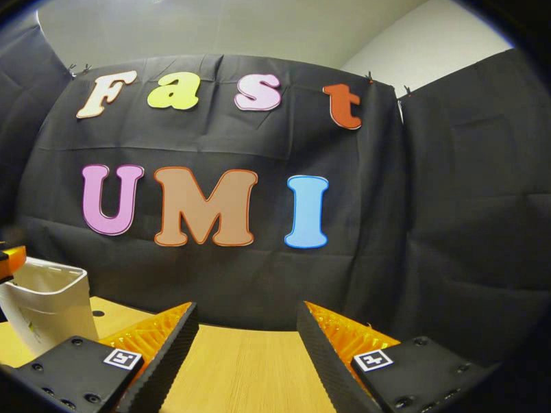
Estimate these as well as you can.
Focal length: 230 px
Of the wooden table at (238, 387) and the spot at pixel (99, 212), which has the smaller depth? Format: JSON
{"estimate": "wooden table at (238, 387)"}
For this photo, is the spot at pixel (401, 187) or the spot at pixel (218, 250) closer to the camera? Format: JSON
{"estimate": "spot at pixel (218, 250)"}
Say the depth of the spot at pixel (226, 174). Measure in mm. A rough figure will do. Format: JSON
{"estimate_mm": 685}
